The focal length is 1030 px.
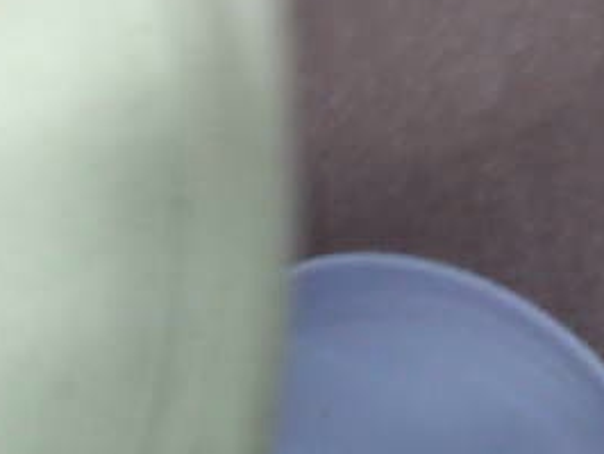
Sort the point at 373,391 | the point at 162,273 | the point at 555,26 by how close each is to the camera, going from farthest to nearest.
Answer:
1. the point at 373,391
2. the point at 555,26
3. the point at 162,273

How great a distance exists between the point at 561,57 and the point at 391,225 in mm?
71

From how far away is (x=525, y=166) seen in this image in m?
0.324

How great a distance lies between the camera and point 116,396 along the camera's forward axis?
0.143 metres

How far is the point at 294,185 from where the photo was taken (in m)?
0.364

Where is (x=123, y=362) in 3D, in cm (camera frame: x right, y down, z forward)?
(-2.5, 1.9, 14.3)

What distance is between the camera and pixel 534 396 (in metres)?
0.314

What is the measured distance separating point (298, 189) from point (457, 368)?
0.085m

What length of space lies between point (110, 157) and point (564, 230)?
0.666ft

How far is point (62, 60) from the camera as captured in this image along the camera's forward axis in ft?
0.470

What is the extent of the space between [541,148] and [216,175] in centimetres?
19.7

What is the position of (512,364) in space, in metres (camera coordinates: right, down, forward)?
(0.062, 0.041, 0.315)

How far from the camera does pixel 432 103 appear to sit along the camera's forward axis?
340mm

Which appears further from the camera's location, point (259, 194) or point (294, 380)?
point (294, 380)

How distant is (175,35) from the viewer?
5.57 inches

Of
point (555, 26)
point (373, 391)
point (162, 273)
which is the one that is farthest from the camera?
point (373, 391)

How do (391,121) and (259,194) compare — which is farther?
(391,121)

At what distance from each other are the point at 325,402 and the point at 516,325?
3.14 inches

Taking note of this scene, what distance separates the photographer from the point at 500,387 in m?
0.320

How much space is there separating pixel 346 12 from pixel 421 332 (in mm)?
110

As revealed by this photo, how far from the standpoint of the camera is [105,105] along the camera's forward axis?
14.3cm

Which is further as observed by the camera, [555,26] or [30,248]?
[555,26]

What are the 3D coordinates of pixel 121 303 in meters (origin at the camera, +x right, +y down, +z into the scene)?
(-0.025, 0.010, 0.143)
